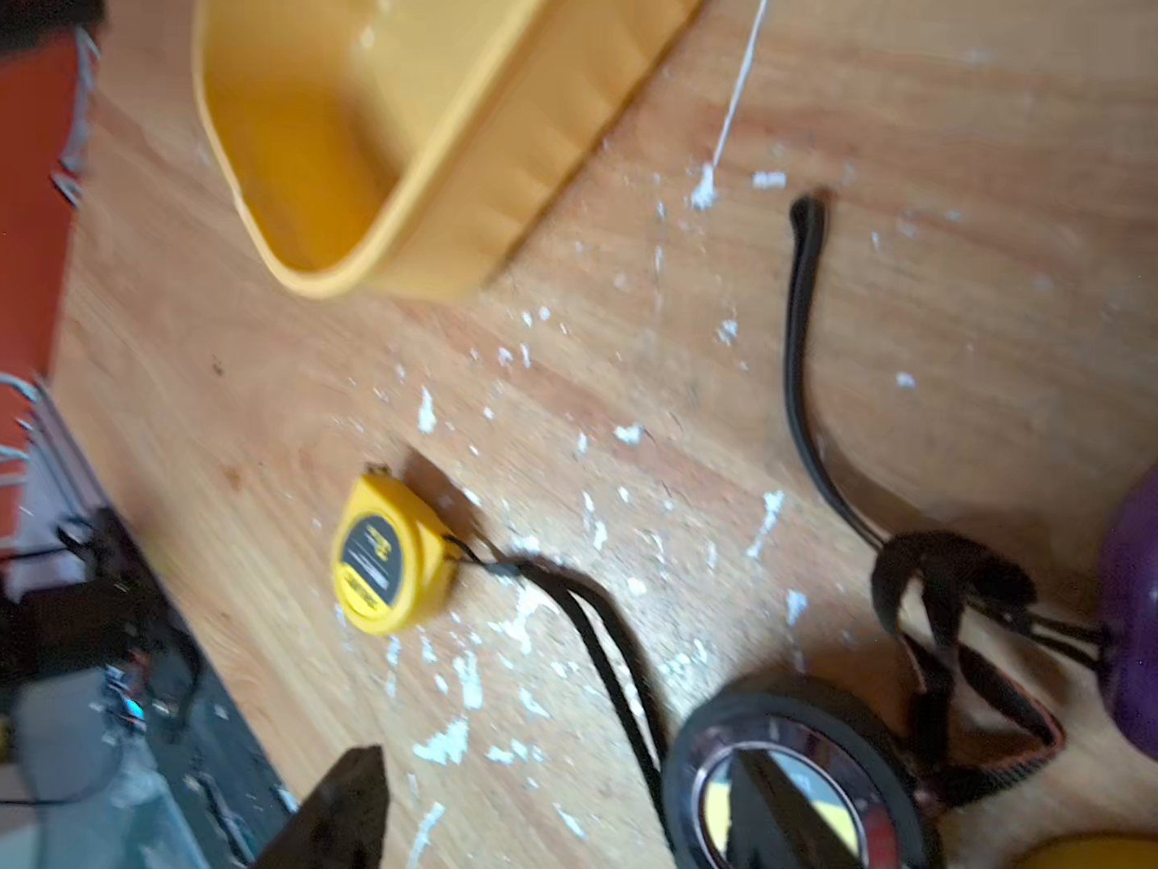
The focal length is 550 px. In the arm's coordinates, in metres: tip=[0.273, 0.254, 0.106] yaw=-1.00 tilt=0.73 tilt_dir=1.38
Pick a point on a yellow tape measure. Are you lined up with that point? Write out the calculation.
Yellow tape measure: at (395, 566)
Going straight down, the gripper lands at: (728, 646)
Gap right in the picture ≈ -0.126 m
Gap up in the picture ≈ 0.016 m
Picture right, in the arm's axes = (cos(yaw), sin(yaw)) = (cos(-1.00), sin(-1.00)) = (0.540, -0.841)
Picture up, in the arm's axes = (-sin(yaw), cos(yaw)) = (0.841, 0.540)
Move = gap right × picture right + gap up × picture up = -0.126 × (0.540, -0.841) + 0.016 × (0.841, 0.540) = (-0.055, 0.115) m
New position = tip + move = (0.273, 0.254) + (-0.055, 0.115) = (0.218, 0.369) m
Distance to move = √((-0.055)² + 0.115²) = 0.127 m
Lined up (within 0.02 m)? 0.127 ≥ 0.02, so no
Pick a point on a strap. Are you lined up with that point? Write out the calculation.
Strap: at (964, 573)
Going straight down, the gripper lands at: (728, 646)
Gap right in the picture ≈ 0.060 m
Gap up in the picture ≈ 0.030 m
Picture right, in the arm's axes = (cos(yaw), sin(yaw)) = (cos(-1.00), sin(-1.00)) = (0.540, -0.841)
Picture up, in the arm's axes = (-sin(yaw), cos(yaw)) = (0.841, 0.540)
Move = gap right × picture right + gap up × picture up = 0.060 × (0.540, -0.841) + 0.030 × (0.841, 0.540) = (0.058, -0.034) m
New position = tip + move = (0.273, 0.254) + (0.058, -0.034) = (0.331, 0.220) m
Distance to move = √(0.058² + (-0.034)²) = 0.067 m
Lined up (within 0.02 m)? 0.067 ≥ 0.02, so no
